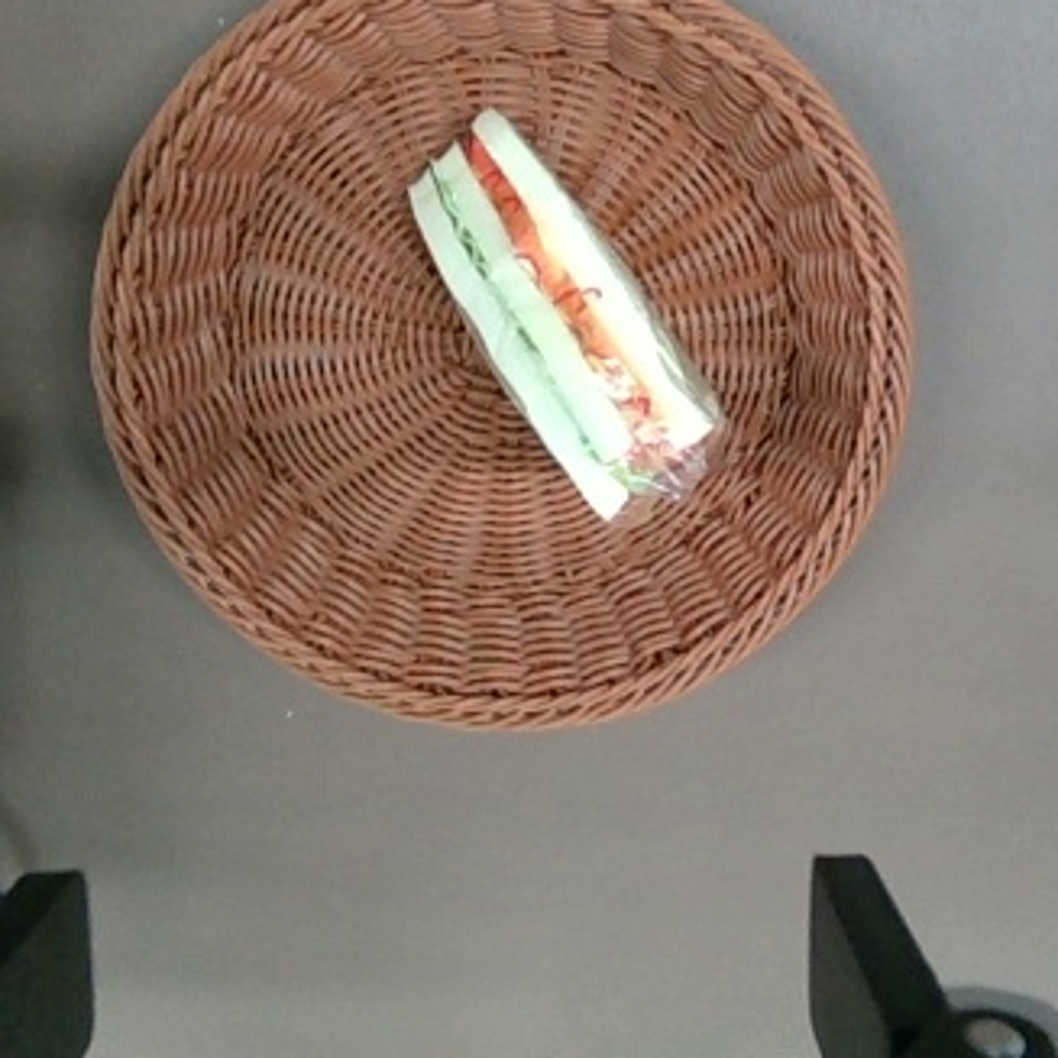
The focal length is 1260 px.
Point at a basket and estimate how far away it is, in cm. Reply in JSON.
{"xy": [266, 448], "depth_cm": 49.8}
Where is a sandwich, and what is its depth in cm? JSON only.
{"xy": [558, 312], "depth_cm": 40.2}
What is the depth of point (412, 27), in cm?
43.1
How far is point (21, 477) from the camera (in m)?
0.51
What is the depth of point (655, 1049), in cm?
61.1
